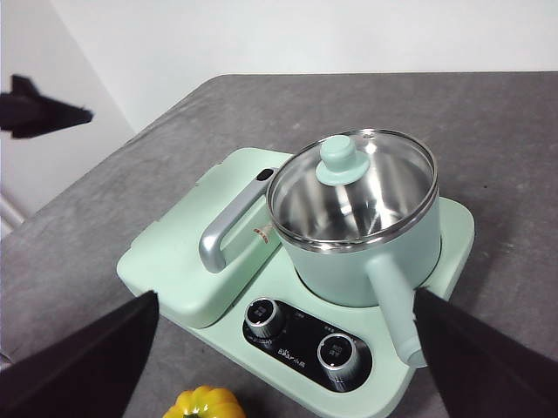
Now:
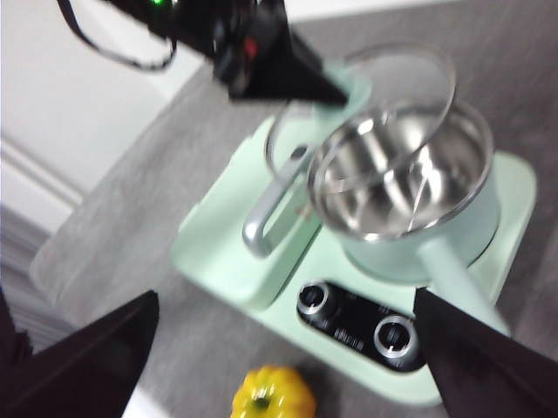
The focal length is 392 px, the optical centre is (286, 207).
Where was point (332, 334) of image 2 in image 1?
[275, 352]
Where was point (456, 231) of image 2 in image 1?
[401, 252]
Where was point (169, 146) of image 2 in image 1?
[133, 172]
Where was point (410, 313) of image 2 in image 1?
[354, 333]
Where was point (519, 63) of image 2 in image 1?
[466, 130]
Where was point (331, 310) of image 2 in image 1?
[277, 330]
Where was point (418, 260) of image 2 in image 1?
[365, 277]
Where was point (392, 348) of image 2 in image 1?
[334, 365]
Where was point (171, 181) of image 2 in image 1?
[130, 204]
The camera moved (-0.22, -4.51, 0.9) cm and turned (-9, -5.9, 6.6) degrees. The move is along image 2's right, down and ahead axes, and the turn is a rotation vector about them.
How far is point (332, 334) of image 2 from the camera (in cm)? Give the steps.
Same point in image 1: (275, 352)
Lens distortion: small
Without the rotation = (275, 352) rotated by (9, 5.9, -6.6) degrees = (328, 284)
Shift in y = 284 - 334 = -50 px
Pixels from centre = 284 - 207 = 77 px
Depth = (focal length · move down - pixels from centre · move ahead) / shift = (392 · (-4.51) - 77 · 0.9) / (-50) = (-1767.92 - 69.3) / (-50) = -1837.22 / (-50) = 36.7 cm
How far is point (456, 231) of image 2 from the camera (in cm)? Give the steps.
Same point in image 1: (401, 252)
Lens distortion: small
Without the rotation = (401, 252) rotated by (9, 5.9, -6.6) degrees = (447, 174)
Shift in y = 174 - 231 = -57 px
Pixels from centre = 174 - 207 = -33 px
Depth = (focal length · move down - pixels from centre · move ahead) / shift = (392 · (-4.51) - (-33) · 0.9) / (-57) = (-1767.92 - (-29.7)) / (-57) = -1738.22 / (-57) = 30.5 cm
